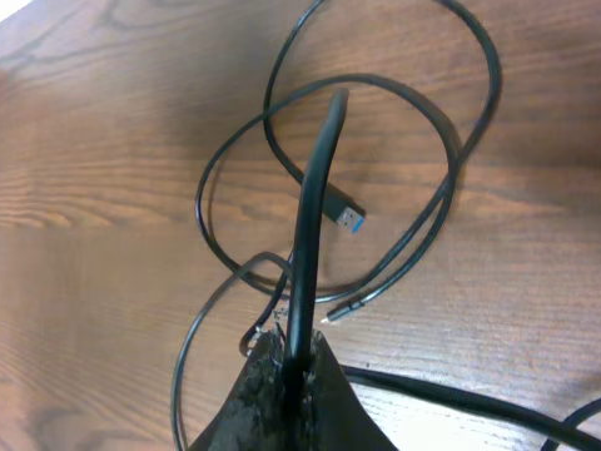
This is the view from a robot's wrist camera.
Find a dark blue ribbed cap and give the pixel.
No dark blue ribbed cap in view, so I can't say.

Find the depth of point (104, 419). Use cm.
35.7 centimeters

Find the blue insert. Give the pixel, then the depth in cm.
(354, 223), 26.1 centimeters

